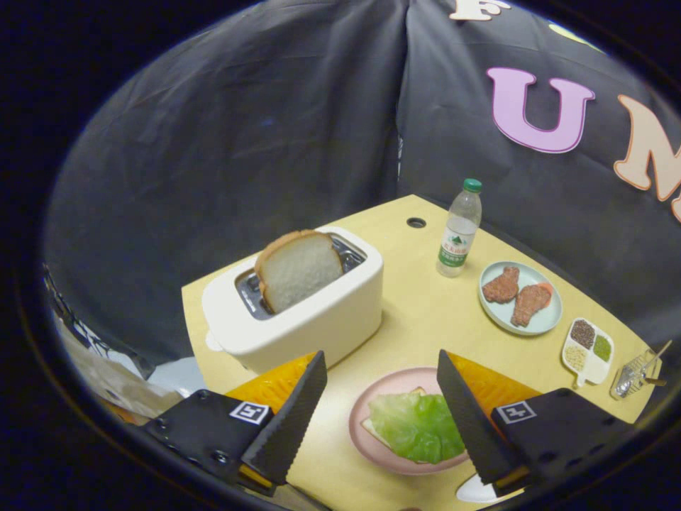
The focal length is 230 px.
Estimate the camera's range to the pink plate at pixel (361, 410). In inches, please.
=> 9.2
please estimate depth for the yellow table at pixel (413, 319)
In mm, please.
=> 369
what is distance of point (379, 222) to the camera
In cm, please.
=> 61.7
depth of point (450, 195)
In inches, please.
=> 26.4
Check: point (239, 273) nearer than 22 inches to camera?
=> Yes
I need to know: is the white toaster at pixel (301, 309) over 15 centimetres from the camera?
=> Yes
